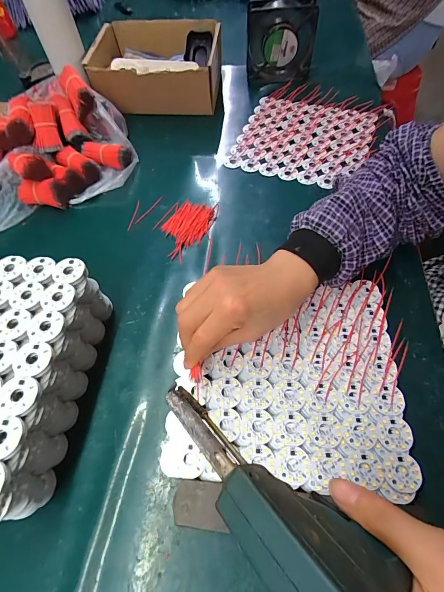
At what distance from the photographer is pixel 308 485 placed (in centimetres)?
28.0

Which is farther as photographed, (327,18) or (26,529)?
(327,18)

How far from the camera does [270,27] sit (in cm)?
56.8

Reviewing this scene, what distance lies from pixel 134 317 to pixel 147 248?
111mm

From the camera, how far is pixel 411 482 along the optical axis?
27.5cm

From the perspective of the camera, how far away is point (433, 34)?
0.99 metres

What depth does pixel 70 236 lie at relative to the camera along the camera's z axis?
1.512ft

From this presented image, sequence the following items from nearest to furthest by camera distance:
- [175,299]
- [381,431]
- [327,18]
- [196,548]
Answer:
[196,548], [381,431], [175,299], [327,18]

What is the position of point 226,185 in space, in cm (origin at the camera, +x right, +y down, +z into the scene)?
(0.7, -17.1, 50.0)

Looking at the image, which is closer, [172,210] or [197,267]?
[197,267]

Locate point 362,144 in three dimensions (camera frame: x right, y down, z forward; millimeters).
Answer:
(226, -245, 525)

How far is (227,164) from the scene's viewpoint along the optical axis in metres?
0.53

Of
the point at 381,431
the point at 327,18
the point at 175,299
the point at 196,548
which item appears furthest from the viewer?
the point at 327,18

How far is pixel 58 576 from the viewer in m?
0.27

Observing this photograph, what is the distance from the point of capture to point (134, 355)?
0.36 m

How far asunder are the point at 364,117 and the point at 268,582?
64.2 cm

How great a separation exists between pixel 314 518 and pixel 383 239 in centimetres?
27.7

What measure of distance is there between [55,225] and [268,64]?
0.49m

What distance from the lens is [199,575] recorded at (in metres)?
0.26

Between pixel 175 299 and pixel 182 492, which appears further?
pixel 175 299

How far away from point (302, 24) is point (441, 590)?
725 millimetres

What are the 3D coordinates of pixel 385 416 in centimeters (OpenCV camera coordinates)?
(15.2, 11.2, 30.3)

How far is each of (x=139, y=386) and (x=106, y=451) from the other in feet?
0.22
